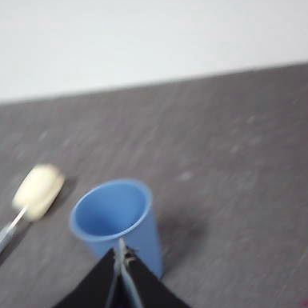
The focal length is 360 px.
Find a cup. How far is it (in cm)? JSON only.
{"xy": [116, 217], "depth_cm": 40.3}
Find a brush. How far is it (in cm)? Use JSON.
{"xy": [3, 241], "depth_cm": 51.2}
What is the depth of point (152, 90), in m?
0.77
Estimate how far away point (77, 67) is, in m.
0.84
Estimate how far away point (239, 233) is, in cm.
41.7
